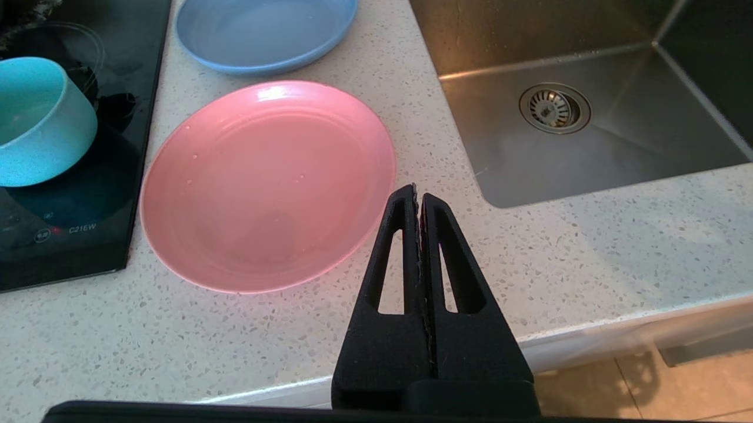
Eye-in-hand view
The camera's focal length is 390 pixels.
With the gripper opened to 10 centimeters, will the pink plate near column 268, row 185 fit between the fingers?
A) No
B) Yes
A

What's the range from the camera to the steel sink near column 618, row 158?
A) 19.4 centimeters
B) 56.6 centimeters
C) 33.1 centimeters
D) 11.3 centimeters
B

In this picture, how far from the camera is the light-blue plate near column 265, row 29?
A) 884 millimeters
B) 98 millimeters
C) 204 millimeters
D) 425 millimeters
D

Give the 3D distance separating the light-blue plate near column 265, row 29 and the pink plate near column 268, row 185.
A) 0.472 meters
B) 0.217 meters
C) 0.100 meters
B

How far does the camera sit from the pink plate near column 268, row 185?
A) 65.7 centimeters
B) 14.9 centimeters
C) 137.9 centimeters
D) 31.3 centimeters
D

